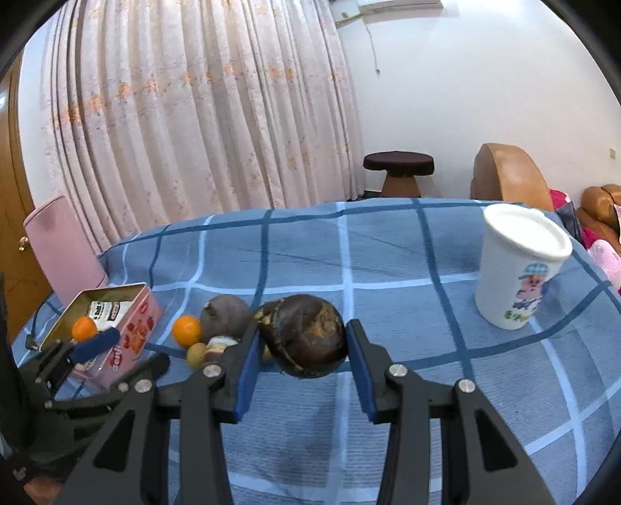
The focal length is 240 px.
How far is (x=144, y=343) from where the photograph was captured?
231 millimetres

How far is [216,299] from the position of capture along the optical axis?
21.2cm

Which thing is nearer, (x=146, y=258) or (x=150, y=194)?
(x=146, y=258)

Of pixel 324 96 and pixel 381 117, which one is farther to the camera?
pixel 381 117

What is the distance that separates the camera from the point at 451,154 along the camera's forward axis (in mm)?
1777

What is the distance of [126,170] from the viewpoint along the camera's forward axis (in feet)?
2.665

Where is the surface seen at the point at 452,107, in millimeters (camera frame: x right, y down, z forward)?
(1367, -1449, 1492)

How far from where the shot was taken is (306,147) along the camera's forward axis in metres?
1.678

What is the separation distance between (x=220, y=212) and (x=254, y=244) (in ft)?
3.520

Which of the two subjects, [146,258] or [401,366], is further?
[146,258]

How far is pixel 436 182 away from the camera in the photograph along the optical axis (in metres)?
2.038

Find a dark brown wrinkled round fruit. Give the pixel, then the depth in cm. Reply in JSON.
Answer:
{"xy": [305, 340], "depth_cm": 10.1}

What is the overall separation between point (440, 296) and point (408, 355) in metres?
0.086

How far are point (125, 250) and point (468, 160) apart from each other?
8.321 feet

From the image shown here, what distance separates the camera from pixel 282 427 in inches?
5.64

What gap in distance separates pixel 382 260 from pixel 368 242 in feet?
0.090

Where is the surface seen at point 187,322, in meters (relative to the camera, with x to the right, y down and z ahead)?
(-0.117, 0.057, 0.216)

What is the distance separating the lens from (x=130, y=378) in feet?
0.349
